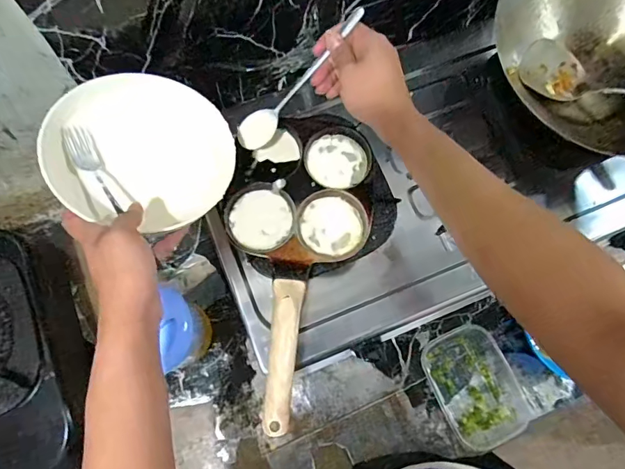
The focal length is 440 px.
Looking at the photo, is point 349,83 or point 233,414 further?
point 233,414

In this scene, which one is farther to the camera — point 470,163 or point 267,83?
point 267,83

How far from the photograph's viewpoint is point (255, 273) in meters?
0.567

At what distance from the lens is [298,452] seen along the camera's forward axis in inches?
24.86

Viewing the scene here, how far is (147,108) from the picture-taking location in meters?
0.495

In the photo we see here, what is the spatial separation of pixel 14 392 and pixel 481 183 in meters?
0.576

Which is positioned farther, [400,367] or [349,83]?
[400,367]

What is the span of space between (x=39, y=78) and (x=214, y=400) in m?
0.473

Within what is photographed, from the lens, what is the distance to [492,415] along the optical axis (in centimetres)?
65.1

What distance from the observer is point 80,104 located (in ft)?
1.544

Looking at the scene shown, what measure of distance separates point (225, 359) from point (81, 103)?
0.400 metres

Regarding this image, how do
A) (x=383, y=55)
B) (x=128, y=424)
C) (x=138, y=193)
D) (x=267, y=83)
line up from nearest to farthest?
1. (x=128, y=424)
2. (x=383, y=55)
3. (x=138, y=193)
4. (x=267, y=83)

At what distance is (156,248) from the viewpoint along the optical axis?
1.501 ft

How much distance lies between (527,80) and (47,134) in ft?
1.999

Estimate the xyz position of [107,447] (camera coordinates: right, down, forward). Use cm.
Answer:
(-14.8, 15.4, 31.7)

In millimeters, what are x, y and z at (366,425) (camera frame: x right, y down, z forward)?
(78, 277, 637)

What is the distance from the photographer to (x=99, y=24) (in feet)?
1.470

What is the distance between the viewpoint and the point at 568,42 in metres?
0.648

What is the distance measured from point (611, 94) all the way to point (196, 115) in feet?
1.830

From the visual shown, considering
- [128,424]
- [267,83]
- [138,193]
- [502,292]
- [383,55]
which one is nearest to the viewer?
[128,424]

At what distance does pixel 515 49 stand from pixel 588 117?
0.147 meters

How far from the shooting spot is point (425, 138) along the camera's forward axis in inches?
15.88

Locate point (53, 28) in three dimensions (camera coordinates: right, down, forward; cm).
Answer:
(-25.3, -20.2, 42.7)
